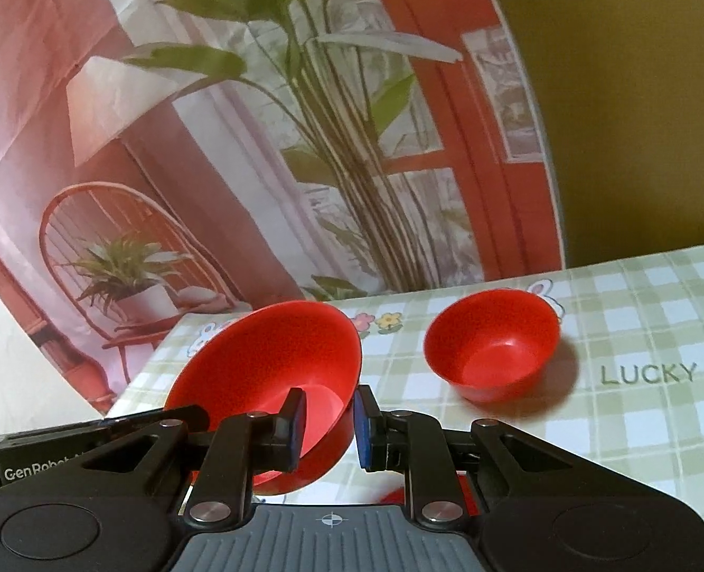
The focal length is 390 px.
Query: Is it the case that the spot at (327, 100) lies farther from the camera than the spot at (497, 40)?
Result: yep
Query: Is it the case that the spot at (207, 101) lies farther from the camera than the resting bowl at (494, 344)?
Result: yep
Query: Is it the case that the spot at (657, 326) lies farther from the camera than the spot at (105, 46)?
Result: nope
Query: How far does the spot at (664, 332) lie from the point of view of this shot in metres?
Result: approximately 0.28 m
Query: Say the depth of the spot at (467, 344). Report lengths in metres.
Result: approximately 0.36 m
